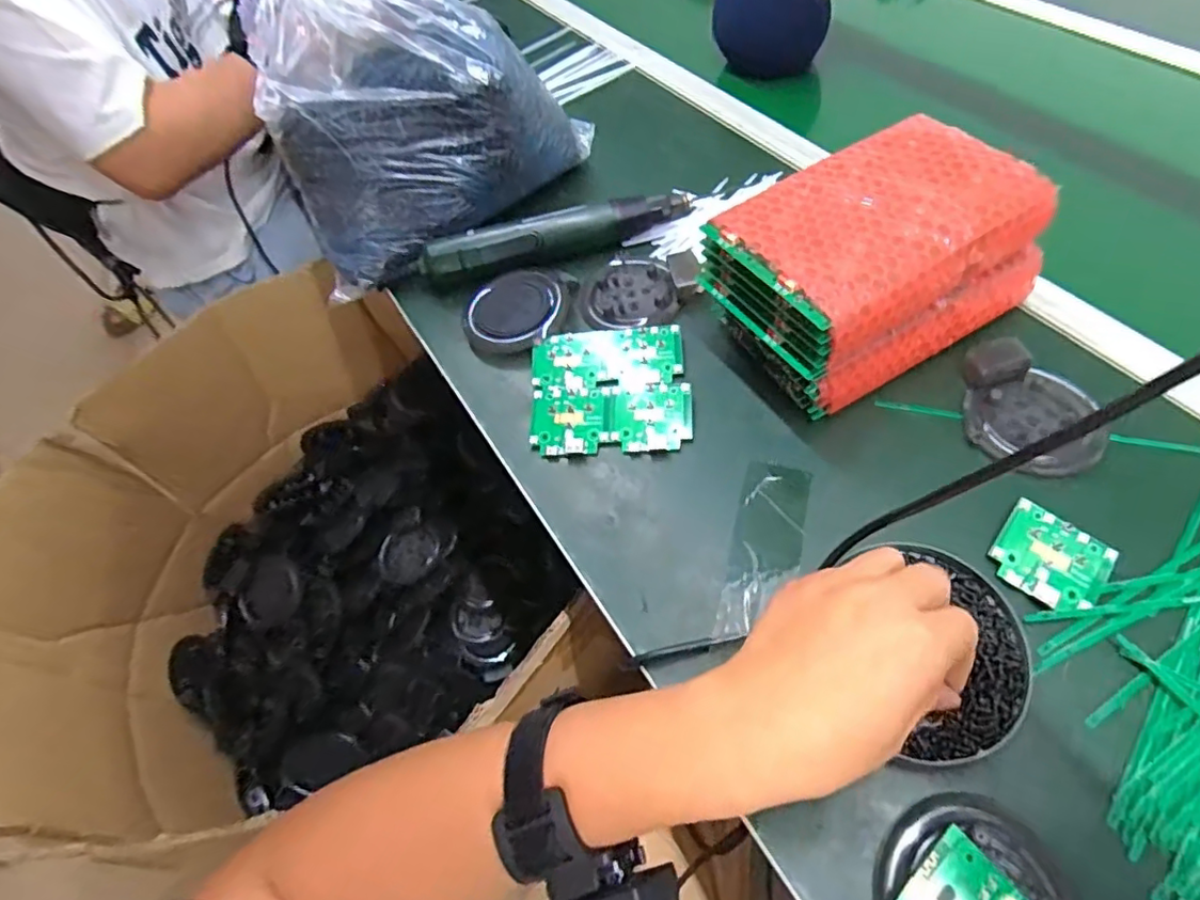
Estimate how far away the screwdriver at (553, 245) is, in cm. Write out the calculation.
Edges: (416, 267), (691, 205)
True size parallel to the image plane ~ 24.8 cm
Size in pixels = sqrt((691 - 416)**2 + (267 - 205)**2) = 282 px
Focal length ~ 620 px
Depth = focal length * true size / size in pixels = 620 * 24.8 / 282 = 54.5 cm
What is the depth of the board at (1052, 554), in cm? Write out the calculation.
Edges: (999, 530), (1102, 590)
True size parallel to the image plane ~ 7.1 cm
Size in pixels = sqrt((1102 - 999)**2 + (590 - 530)**2) = 119 px
Depth = focal length * true size / size in pixels = 620 * 7.1 / 119 = 37.0 cm
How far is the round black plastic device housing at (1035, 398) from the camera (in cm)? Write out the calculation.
Edges: (965, 354), (1099, 461)
True size parallel to the image plane ~ 11.7 cm
Size in pixels = sqrt((1099 - 965)**2 + (461 - 354)**2) = 171 px
Depth = focal length * true size / size in pixels = 620 * 11.7 / 171 = 42.4 cm
